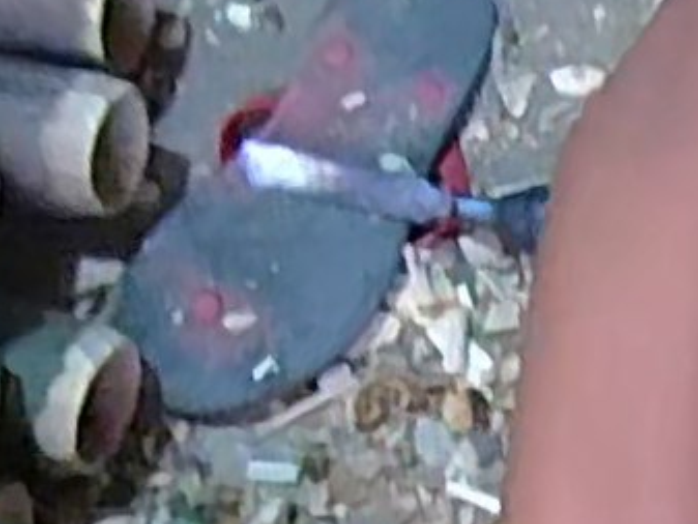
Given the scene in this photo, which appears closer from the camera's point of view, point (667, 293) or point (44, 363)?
point (667, 293)

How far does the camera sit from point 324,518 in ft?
1.827

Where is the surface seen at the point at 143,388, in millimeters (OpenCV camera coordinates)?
(-83, 51, 575)

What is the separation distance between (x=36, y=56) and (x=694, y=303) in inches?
15.55

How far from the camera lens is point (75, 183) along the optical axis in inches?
22.59

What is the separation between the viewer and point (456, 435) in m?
0.556

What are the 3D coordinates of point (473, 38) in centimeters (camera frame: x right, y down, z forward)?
(5.6, -10.2, 61.8)

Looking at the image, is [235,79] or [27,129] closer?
[27,129]

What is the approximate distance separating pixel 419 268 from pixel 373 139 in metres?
0.060

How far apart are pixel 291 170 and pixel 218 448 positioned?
119mm

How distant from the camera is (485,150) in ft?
1.981

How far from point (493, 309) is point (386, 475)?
0.267ft

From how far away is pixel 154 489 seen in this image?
1.869 ft

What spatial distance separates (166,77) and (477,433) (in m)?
0.230

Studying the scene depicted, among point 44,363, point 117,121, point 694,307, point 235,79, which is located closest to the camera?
point 694,307

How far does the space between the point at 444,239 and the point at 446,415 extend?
0.250 ft

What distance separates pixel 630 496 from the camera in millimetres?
283

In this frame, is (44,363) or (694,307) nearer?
(694,307)

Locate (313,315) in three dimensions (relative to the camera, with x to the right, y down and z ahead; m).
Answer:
(-0.014, 0.022, 0.565)

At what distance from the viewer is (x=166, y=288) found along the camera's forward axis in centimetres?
58.0

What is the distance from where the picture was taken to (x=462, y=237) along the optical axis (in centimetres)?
58.2

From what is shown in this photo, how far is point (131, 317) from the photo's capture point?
22.87 inches

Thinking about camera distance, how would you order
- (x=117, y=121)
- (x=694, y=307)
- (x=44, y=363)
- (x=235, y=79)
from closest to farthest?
(x=694, y=307) < (x=44, y=363) < (x=117, y=121) < (x=235, y=79)
